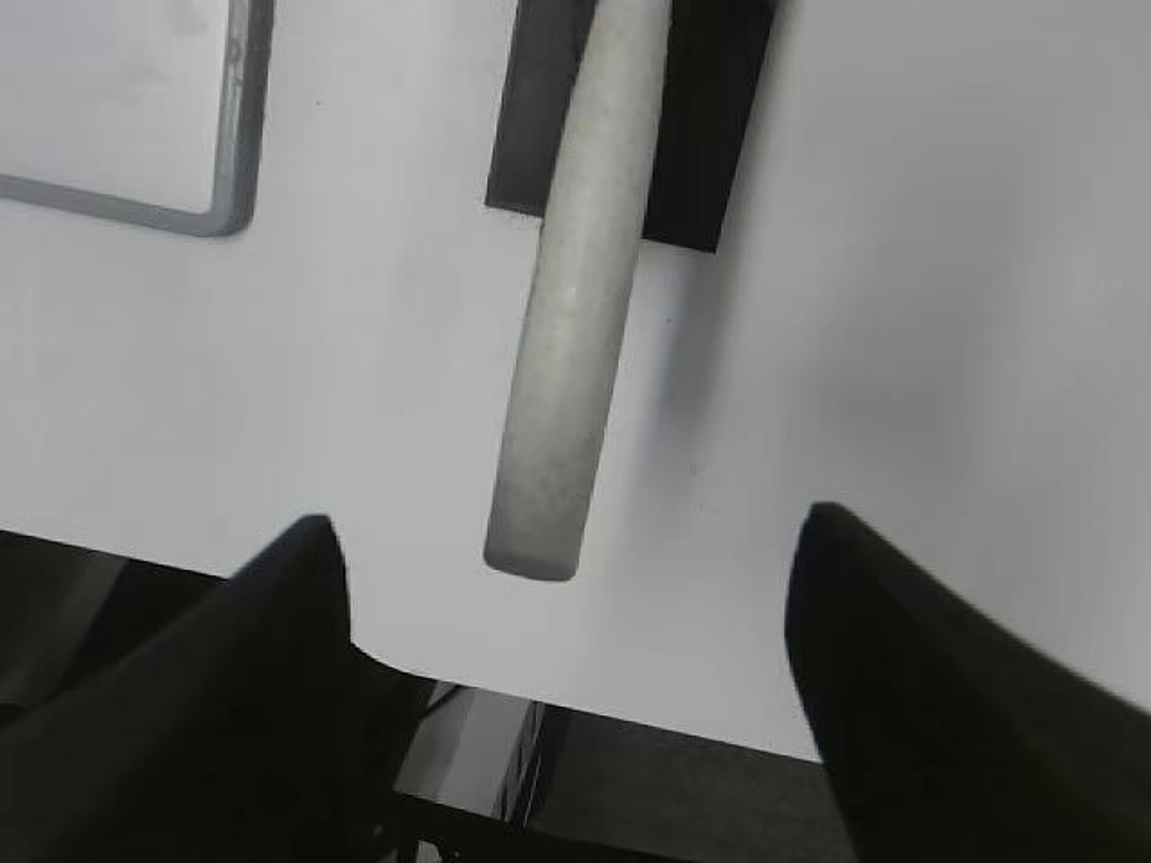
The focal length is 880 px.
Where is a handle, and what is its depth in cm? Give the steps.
Pixel: (597, 205)
Edges: (535, 277), (628, 295)
Span in the image = sqrt((628 - 535)^2 + (295 - 277)^2) = 95 px
True span: about 1.9 cm
Distance from the camera = focal length * true span / span in the image = 880 * 1.9 / 95 = 17.6 cm
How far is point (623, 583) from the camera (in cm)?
34.1
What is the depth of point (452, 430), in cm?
32.8
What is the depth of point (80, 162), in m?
0.304
